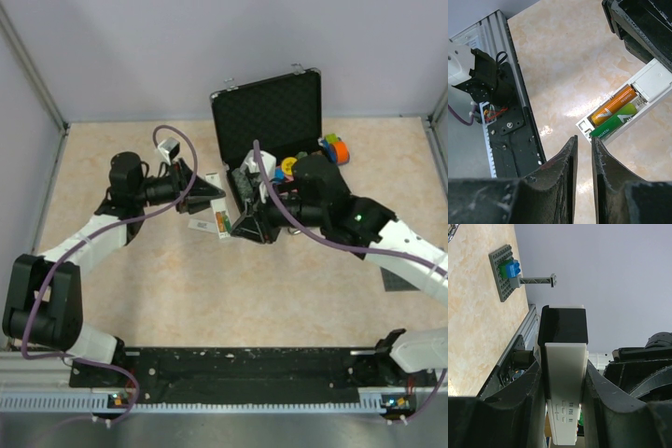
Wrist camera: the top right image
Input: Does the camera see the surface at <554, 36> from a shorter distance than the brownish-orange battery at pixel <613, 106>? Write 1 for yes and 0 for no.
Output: 0
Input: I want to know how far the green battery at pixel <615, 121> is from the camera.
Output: ~16.0 cm
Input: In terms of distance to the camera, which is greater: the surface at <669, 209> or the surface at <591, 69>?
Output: the surface at <591, 69>
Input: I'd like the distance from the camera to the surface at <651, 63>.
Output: ~15.4 cm
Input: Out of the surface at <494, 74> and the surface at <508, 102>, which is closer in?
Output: the surface at <494, 74>
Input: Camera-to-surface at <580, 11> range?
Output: ~53.5 cm
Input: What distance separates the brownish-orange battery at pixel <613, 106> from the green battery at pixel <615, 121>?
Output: ~1.3 cm
